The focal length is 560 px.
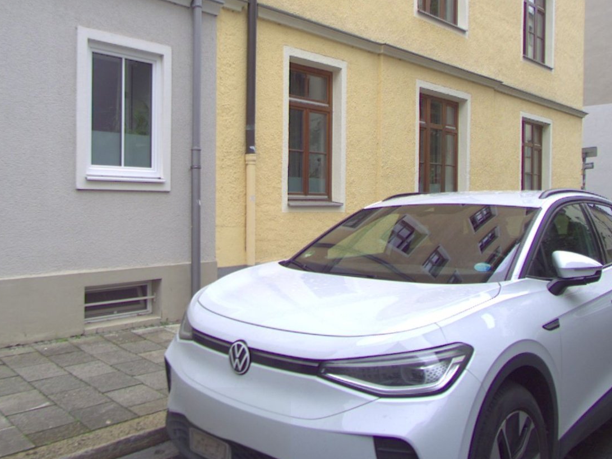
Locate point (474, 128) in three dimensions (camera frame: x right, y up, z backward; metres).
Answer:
(3.28, 1.94, -11.58)

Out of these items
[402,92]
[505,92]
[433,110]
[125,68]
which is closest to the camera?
[125,68]

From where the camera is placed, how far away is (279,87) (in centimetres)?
749

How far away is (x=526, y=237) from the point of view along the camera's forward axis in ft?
10.2

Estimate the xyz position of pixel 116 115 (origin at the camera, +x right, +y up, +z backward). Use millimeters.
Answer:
(-2044, 1180, -5735)

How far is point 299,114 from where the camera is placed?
28.4 feet

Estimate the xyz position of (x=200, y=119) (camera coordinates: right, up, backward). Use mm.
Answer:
(-1213, 1226, -6282)

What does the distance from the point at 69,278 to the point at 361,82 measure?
217 inches

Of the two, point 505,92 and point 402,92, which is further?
point 505,92

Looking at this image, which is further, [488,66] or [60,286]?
[488,66]

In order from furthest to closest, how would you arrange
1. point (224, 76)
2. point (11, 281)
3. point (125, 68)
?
point (224, 76) > point (125, 68) > point (11, 281)

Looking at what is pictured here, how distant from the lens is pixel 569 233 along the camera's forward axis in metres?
3.92

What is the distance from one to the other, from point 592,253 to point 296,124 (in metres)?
5.98

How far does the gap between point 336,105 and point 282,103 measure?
4.52ft

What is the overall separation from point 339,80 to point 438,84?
2653mm

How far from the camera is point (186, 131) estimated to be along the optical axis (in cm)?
633

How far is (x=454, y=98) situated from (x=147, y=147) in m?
7.02

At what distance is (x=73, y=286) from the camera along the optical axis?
5.31 meters

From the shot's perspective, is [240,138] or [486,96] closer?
[240,138]

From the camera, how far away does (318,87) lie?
8830mm

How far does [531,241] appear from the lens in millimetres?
3165

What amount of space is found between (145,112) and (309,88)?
110 inches

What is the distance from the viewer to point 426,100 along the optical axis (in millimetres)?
10539
